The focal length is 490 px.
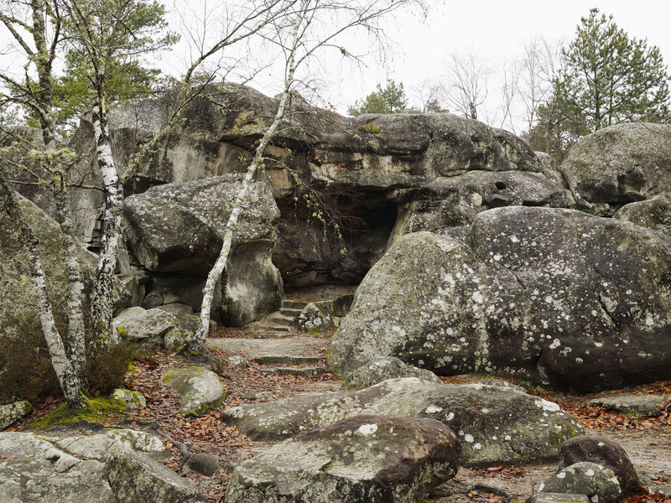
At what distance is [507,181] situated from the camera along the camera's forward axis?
19353 millimetres

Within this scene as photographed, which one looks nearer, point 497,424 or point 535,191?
point 497,424

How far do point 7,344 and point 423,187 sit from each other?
50.1 feet

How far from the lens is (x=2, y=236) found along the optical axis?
28.0 feet

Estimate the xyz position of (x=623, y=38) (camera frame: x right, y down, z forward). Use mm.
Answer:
(13703, -10120, 23708)

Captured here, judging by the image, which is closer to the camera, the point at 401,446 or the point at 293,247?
the point at 401,446

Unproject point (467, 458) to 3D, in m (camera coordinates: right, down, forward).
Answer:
(1.39, 2.19, 5.21)

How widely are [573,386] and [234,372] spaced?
250 inches

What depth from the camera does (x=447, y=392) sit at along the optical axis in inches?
228

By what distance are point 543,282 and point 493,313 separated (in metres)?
1.13

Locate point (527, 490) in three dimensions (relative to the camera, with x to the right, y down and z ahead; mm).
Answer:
(1714, 2137, 4437)

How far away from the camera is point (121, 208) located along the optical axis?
851cm

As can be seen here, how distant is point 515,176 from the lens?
773 inches

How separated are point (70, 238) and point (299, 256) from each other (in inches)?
576

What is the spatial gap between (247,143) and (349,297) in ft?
23.9

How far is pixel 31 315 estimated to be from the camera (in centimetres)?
728

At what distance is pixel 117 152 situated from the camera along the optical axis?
1752cm

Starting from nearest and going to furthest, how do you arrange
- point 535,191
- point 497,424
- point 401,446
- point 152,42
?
point 401,446
point 497,424
point 152,42
point 535,191

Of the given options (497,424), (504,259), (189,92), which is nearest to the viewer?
(497,424)

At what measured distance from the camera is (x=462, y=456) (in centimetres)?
524

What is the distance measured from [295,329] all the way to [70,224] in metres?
10.7

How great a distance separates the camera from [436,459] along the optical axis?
414cm

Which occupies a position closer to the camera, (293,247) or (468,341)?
(468,341)
